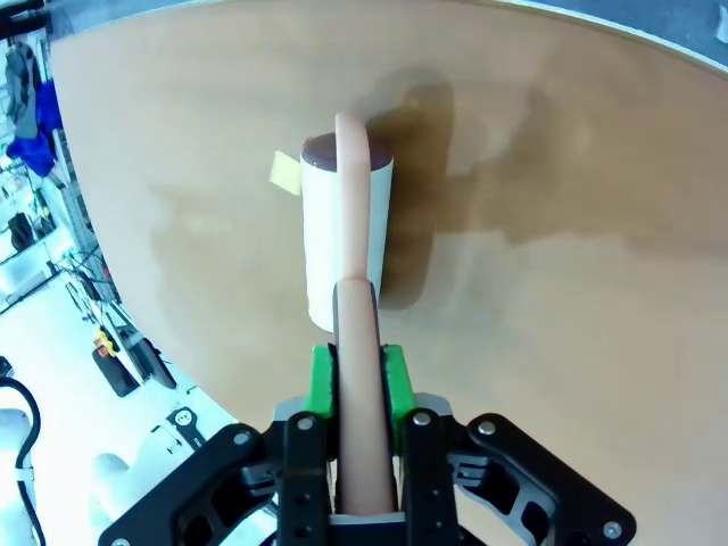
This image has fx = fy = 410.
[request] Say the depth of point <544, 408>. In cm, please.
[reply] Somewhere near 21.1cm.
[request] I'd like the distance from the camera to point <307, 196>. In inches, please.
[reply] Roughly 6.8in.
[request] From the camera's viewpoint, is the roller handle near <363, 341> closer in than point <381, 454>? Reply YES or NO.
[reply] NO
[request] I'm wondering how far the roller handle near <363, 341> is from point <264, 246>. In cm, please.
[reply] Roughly 17.8cm in a straight line.
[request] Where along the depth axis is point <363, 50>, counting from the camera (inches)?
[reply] Roughly 6.7in.
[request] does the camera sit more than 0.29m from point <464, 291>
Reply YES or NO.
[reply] NO
